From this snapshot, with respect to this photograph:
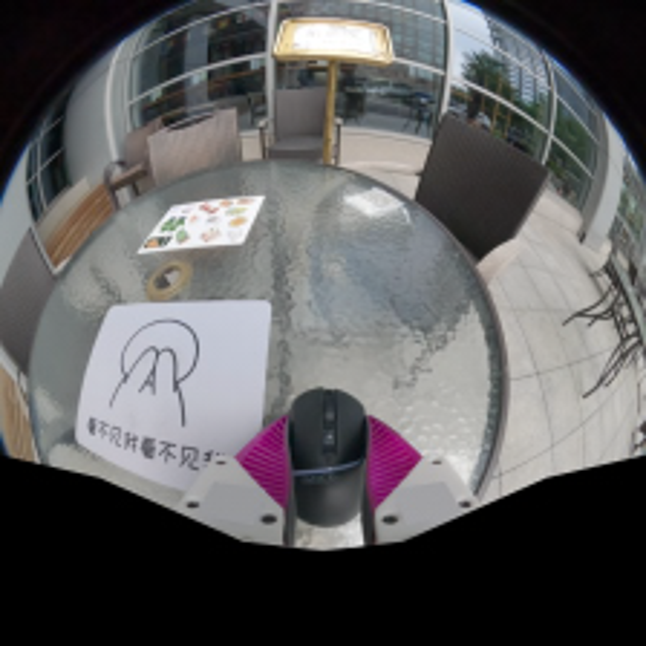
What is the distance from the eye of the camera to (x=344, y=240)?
13.93 inches

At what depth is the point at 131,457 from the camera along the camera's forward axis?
0.558 ft

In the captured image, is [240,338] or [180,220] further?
[180,220]

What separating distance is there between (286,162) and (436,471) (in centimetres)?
66.6

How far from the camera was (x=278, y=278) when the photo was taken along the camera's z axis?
12.08 inches

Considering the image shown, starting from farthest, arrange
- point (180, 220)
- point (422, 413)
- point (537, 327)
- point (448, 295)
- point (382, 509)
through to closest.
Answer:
1. point (537, 327)
2. point (180, 220)
3. point (448, 295)
4. point (422, 413)
5. point (382, 509)

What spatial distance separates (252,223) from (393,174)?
2550 millimetres

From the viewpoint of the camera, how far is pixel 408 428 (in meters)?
0.208

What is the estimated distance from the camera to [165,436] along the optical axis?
19.0 cm

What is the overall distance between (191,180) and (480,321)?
700mm

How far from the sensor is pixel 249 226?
0.372 meters

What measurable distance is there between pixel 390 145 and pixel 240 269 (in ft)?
9.020

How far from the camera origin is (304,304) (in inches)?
11.21

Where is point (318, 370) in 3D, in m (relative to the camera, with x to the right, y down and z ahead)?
(-0.005, 0.046, 0.240)

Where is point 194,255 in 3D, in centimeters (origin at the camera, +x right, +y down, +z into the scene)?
(-19.3, -10.0, 33.4)

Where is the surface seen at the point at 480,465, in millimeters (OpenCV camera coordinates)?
(152, 139, 178)

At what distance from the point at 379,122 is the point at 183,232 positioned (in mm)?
2967

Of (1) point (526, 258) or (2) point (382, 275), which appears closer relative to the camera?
(2) point (382, 275)

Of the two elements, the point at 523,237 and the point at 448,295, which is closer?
the point at 448,295

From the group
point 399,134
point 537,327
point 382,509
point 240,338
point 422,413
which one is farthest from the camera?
point 399,134

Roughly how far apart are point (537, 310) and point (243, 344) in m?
1.951

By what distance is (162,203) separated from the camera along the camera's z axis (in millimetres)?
453

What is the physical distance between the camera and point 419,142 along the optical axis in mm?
2108
